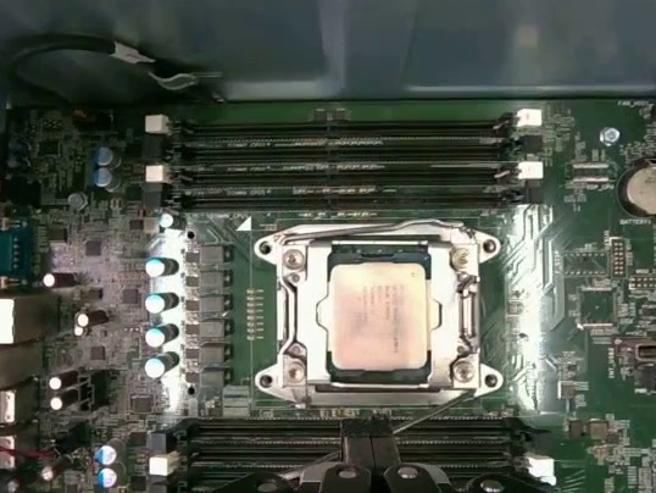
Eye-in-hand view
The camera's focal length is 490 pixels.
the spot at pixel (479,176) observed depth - 20 centimeters
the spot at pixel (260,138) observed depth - 21 centimeters
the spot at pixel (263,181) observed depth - 20 centimeters
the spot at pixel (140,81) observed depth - 19 centimeters
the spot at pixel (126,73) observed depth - 18 centimeters
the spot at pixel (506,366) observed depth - 20 centimeters
